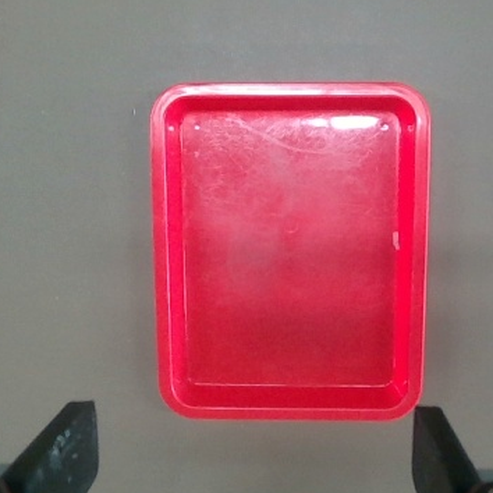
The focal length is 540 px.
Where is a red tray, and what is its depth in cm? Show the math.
Pixel: (290, 187)
Edge pixels: (289, 85), (289, 418)
Size in the image = 418 − 85 = 333 px
True size ≈ 32.9 cm
Depth = focal length × true size ÷ size in the image = 540 × 32.9 ÷ 333 = 53.4 cm
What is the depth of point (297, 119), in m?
0.534
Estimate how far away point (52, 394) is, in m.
0.579
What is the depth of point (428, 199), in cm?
51.9
